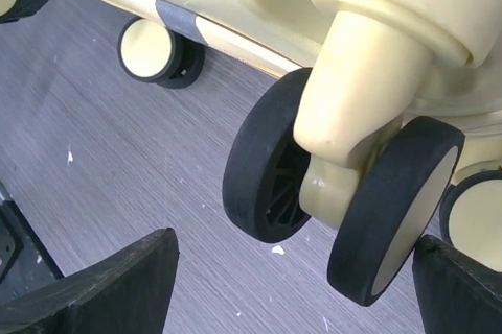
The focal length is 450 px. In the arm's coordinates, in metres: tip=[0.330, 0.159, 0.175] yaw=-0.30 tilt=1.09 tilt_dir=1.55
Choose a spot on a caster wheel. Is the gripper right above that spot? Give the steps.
Caster wheel: pixel (389, 215)
Going straight down, the gripper lands at: (414, 249)
Error right in the image ~ 0.040 m, after correcting for the viewing angle (in raw pixels, the point is left of the landing spot)
Error up in the image ~ 0.006 m
Image right, in the arm's axes = (cos(yaw), sin(yaw)) = (cos(-0.30), sin(-0.30)) = (0.955, -0.296)
Image up, in the arm's axes = (-sin(yaw), cos(yaw)) = (0.296, 0.955)
Move = error right * image right + error up * image up = 0.040 * (0.955, -0.296) + 0.006 * (0.296, 0.955) = (0.040, -0.006) m
Target = tip + move = (0.330, 0.159) + (0.040, -0.006) = (0.370, 0.153) m
Length of the move = sqrt(0.040**2 + (-0.006)**2) = 0.040 m
Lined up (within 0.02 m)? 0.040 >= 0.02, so no
